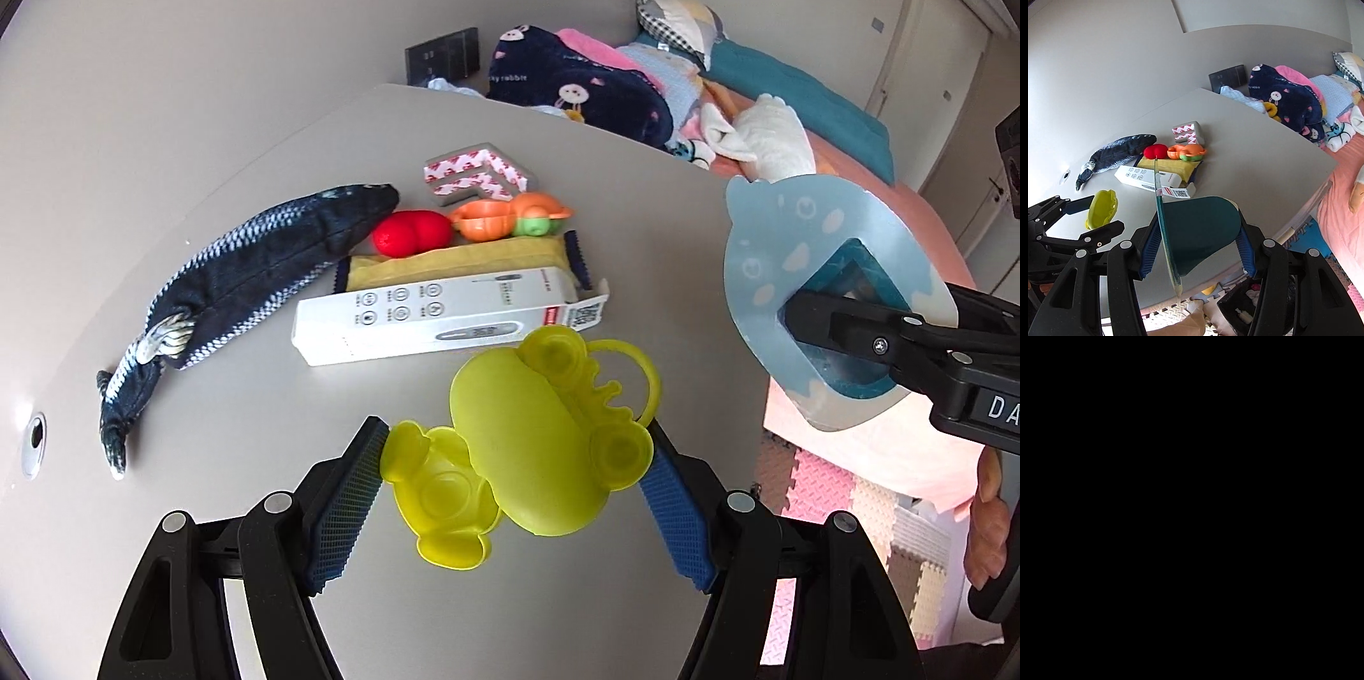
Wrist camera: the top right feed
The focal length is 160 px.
Input: How far back from the lens is point x=1150, y=123? Tell me briefly.
Output: Around 0.440 m.
Input: Along the viewing direction, how far away is the dark teal blister package at x=1200, y=227? Tell me briefly.
Output: 0.089 m from the camera.
Input: Depth comparison between point x=1313, y=110 and point x=1228, y=50: which is farther? Answer in a sentence.
Output: I think point x=1228, y=50.
Input: Of point x=1227, y=46 and point x=1187, y=223, which lies nearer to the camera? Answer in a sentence.
Output: That would be point x=1187, y=223.
Input: I'd like the distance from the camera to point x=1295, y=261. Answer in a sentence.
Output: It's about 0.062 m away.
Input: Camera-to-point x=1210, y=45 range? Tell me briefly.
Output: 0.436 m from the camera.
Input: distance between the dark teal blister package at x=1200, y=227 and point x=1295, y=261? Tell me briefly.
Output: 0.059 m
